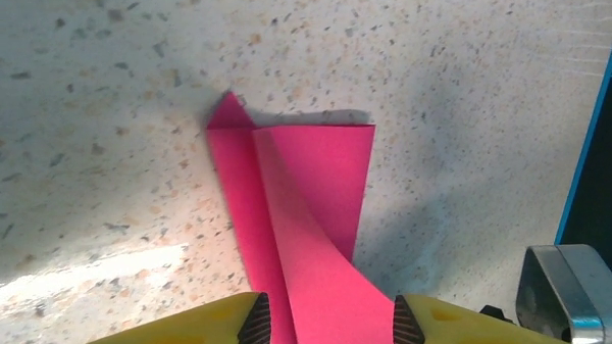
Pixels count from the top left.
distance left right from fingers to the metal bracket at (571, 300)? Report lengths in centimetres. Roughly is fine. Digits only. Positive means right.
8
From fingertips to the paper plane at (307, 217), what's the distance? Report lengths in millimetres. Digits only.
60
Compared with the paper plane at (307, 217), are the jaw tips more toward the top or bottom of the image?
bottom
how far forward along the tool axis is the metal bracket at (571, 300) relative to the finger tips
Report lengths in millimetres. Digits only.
29
